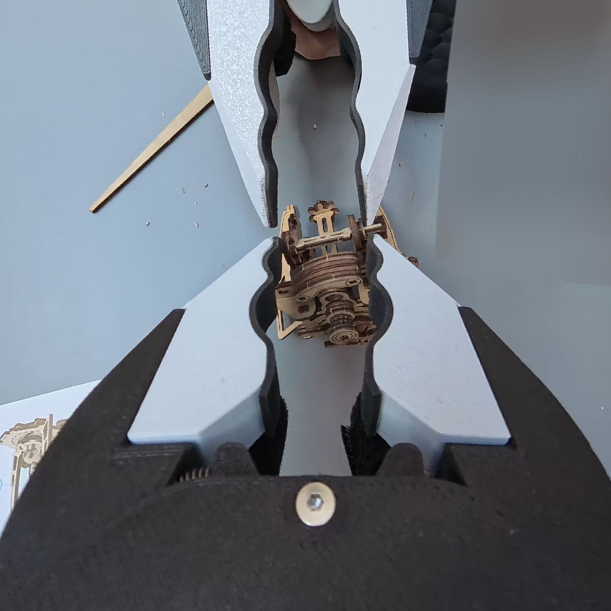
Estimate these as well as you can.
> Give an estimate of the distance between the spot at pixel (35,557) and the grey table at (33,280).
approx. 0.175 metres
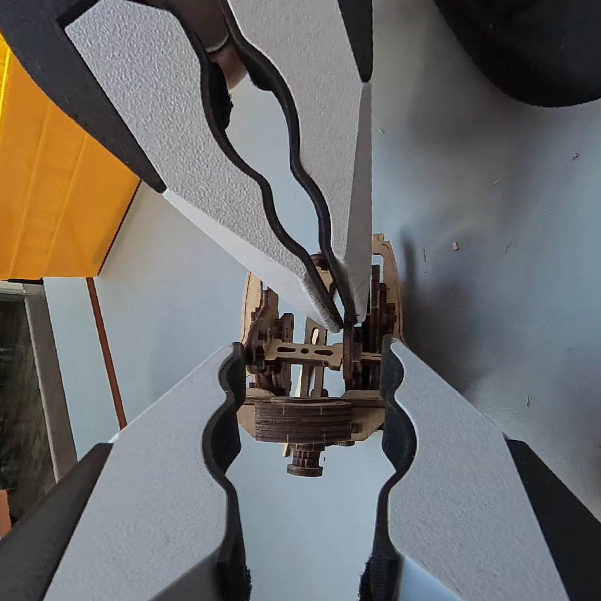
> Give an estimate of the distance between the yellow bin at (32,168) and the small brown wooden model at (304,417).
approx. 0.314 metres
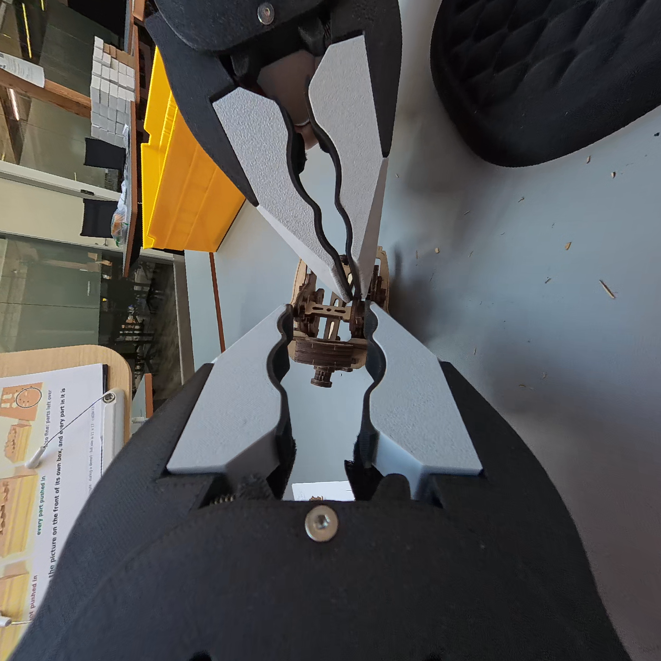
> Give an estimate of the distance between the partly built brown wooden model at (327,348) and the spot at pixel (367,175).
approx. 0.082 metres
